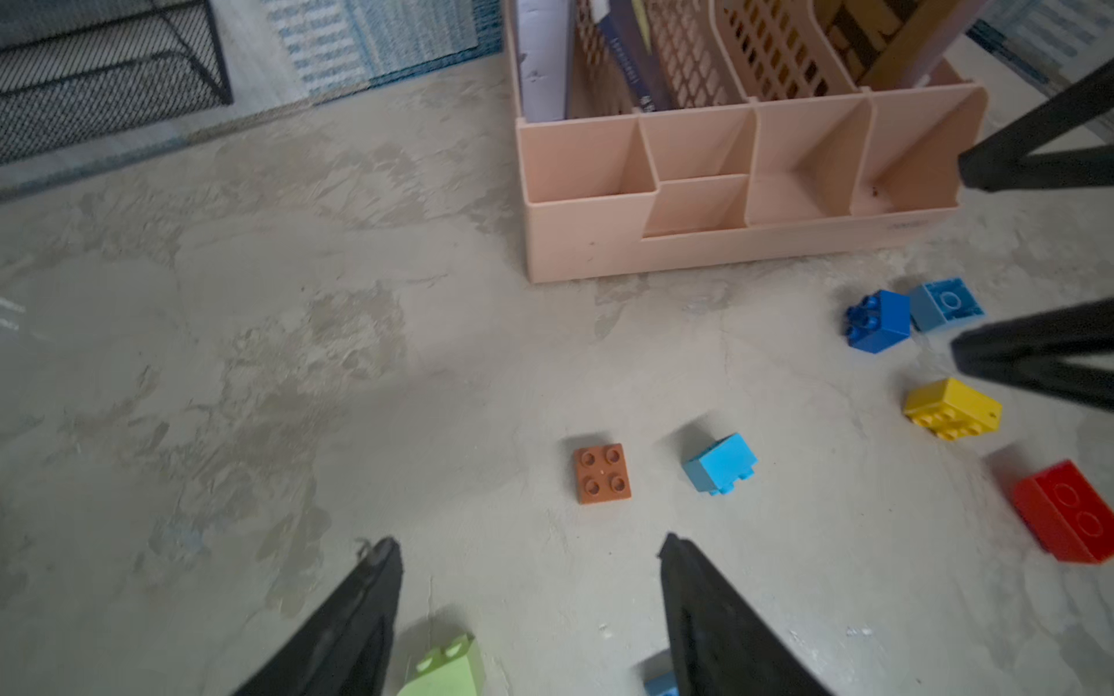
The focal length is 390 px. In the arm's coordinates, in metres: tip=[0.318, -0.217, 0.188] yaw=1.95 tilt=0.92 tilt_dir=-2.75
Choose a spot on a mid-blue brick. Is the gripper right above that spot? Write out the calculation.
Mid-blue brick: pixel (947, 305)
Going straight down, the gripper lands at: (542, 547)
Error right in the picture ≈ 0.298 m
Error up in the picture ≈ 0.149 m
Picture right, in the arm's axes = (cos(yaw), sin(yaw)) = (cos(1.95), sin(1.95)) = (-0.370, 0.929)
Picture up, in the arm's axes = (-sin(yaw), cos(yaw)) = (-0.929, -0.370)
Move = error right × picture right + error up × picture up = 0.298 × (-0.370, 0.929) + 0.149 × (-0.929, -0.370) = (-0.249, 0.222) m
Target = tip + move = (0.318, -0.217) + (-0.249, 0.222) = (0.069, 0.005) m
Distance to move = √((-0.249)² + 0.222²) = 0.334 m
Lined up (within 0.02 m)? 0.334 ≥ 0.02, so no
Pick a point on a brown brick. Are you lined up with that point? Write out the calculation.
Brown brick: pixel (602, 472)
Going straight down, the gripper lands at: (542, 547)
Error right in the picture ≈ 0.037 m
Error up in the picture ≈ 0.039 m
Picture right, in the arm's axes = (cos(yaw), sin(yaw)) = (cos(1.95), sin(1.95)) = (-0.370, 0.929)
Picture up, in the arm's axes = (-sin(yaw), cos(yaw)) = (-0.929, -0.370)
Move = error right × picture right + error up × picture up = 0.037 × (-0.370, 0.929) + 0.039 × (-0.929, -0.370) = (-0.050, 0.020) m
Target = tip + move = (0.318, -0.217) + (-0.050, 0.020) = (0.268, -0.197) m
Distance to move = √((-0.050)² + 0.020²) = 0.054 m
Lined up (within 0.02 m)? 0.054 ≥ 0.02, so no
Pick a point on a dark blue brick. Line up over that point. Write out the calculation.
Dark blue brick: pixel (876, 319)
Going straight down, the gripper lands at: (542, 547)
Error right in the picture ≈ 0.233 m
Error up in the picture ≈ 0.133 m
Picture right, in the arm's axes = (cos(yaw), sin(yaw)) = (cos(1.95), sin(1.95)) = (-0.370, 0.929)
Picture up, in the arm's axes = (-sin(yaw), cos(yaw)) = (-0.929, -0.370)
Move = error right × picture right + error up × picture up = 0.233 × (-0.370, 0.929) + 0.133 × (-0.929, -0.370) = (-0.210, 0.167) m
Target = tip + move = (0.318, -0.217) + (-0.210, 0.167) = (0.108, -0.050) m
Distance to move = √((-0.210)² + 0.167²) = 0.268 m
Lined up to begin with (within 0.02 m)? 0.268 ≥ 0.02, so no
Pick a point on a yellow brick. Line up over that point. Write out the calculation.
Yellow brick: pixel (952, 410)
Going straight down, the gripper lands at: (542, 547)
Error right in the picture ≈ 0.260 m
Error up in the picture ≈ 0.073 m
Picture right, in the arm's axes = (cos(yaw), sin(yaw)) = (cos(1.95), sin(1.95)) = (-0.370, 0.929)
Picture up, in the arm's axes = (-sin(yaw), cos(yaw)) = (-0.929, -0.370)
Move = error right × picture right + error up × picture up = 0.260 × (-0.370, 0.929) + 0.073 × (-0.929, -0.370) = (-0.164, 0.215) m
Target = tip + move = (0.318, -0.217) + (-0.164, 0.215) = (0.154, -0.002) m
Distance to move = √((-0.164)² + 0.215²) = 0.270 m
Lined up to begin with (within 0.02 m)? 0.270 ≥ 0.02, so no
